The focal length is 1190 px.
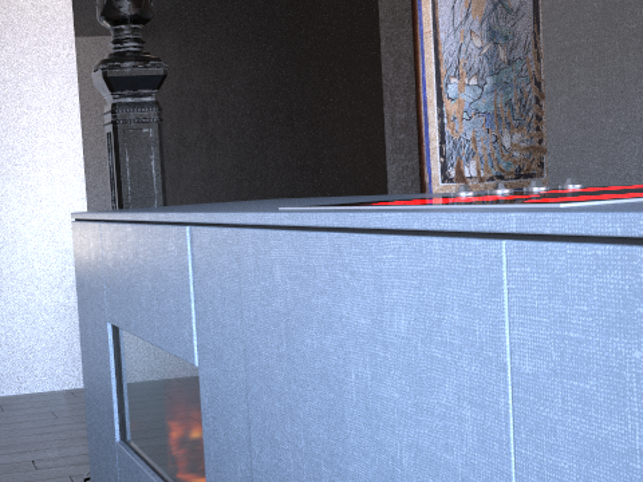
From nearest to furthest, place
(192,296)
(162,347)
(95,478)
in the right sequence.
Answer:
(192,296)
(162,347)
(95,478)

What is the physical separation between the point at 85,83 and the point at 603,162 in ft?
23.8

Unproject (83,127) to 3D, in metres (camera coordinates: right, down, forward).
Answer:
(-2.27, -1.08, 11.25)

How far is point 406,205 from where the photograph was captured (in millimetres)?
1353

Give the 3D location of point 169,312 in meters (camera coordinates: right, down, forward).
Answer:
(-0.29, 0.13, 2.22)

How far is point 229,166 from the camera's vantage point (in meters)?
8.59

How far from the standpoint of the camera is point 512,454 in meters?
1.02

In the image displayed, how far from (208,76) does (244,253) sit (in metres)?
7.38

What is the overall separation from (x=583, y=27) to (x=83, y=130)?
23.2 ft

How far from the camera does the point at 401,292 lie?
121 cm

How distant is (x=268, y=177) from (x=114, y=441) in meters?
4.93

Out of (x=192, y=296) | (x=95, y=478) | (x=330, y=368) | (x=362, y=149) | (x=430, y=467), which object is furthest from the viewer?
(x=362, y=149)

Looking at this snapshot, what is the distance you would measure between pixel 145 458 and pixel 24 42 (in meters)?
3.17

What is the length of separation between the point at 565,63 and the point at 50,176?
91.3 inches

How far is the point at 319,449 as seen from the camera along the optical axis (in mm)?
1479

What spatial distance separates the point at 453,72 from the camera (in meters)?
6.02

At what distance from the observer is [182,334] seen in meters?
2.13

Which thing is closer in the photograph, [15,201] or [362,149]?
[15,201]

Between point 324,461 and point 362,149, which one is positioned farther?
point 362,149

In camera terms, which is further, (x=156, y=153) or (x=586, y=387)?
(x=156, y=153)

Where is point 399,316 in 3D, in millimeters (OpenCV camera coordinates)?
(79, 77, 1221)

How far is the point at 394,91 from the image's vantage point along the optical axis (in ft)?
19.6

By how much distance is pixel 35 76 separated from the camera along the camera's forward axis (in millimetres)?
5353
